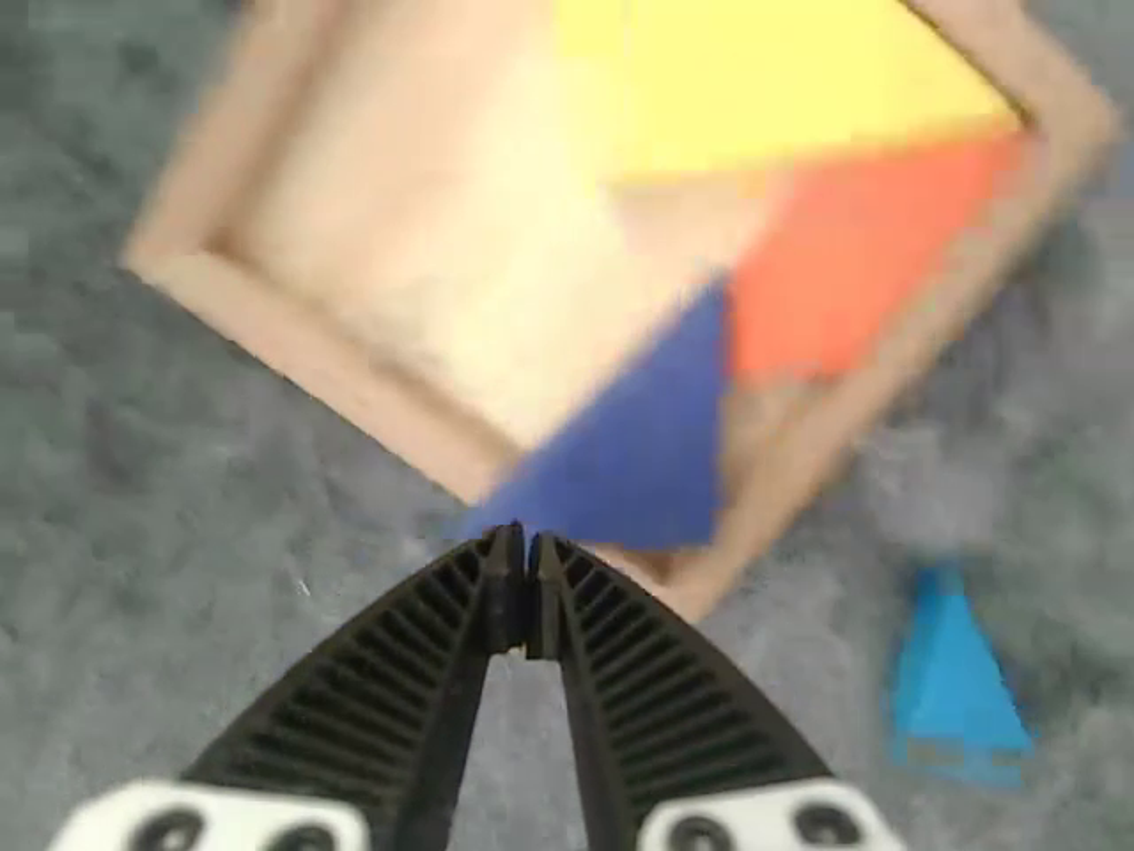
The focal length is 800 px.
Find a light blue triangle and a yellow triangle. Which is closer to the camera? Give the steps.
Light blue triangle: at (948, 683), depth ≈ 16.3 cm
Yellow triangle: at (764, 71), depth ≈ 13.1 cm
Depths: 13.1 < 16.3
Closer: yellow triangle
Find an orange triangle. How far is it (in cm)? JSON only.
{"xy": [853, 249], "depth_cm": 14.0}
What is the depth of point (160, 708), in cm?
17.1
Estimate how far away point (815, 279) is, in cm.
14.1
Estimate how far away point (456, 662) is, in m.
0.098
